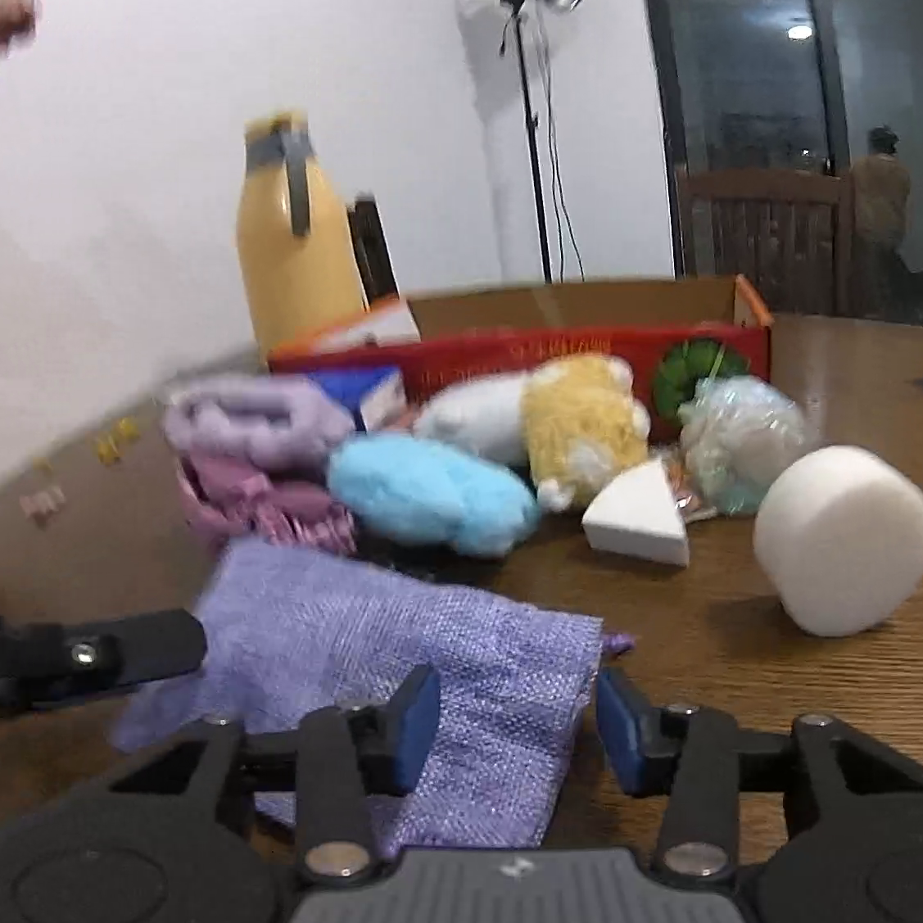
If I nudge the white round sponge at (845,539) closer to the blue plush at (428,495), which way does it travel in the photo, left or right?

left

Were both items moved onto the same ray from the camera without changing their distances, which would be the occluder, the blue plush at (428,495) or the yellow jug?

the blue plush

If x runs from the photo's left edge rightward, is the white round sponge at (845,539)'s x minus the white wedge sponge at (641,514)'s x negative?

no

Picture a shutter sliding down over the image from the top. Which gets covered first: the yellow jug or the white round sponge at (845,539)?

the yellow jug

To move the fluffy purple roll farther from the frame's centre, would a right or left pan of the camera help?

right

